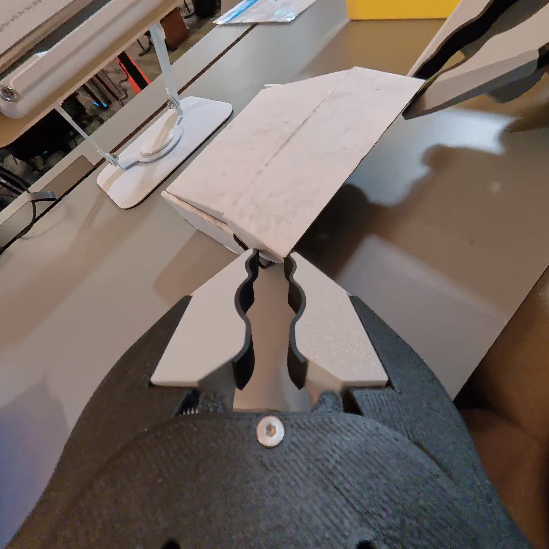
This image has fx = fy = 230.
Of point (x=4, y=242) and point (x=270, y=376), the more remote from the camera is point (x=4, y=242).
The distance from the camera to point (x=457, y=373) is 0.126 m.
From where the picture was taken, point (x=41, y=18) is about 0.193 m away.
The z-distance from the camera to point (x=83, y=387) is 0.207 m.
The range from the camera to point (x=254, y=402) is 0.154 m.
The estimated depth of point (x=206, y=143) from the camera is 0.333 m.
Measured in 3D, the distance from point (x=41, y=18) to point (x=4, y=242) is 0.391 m.
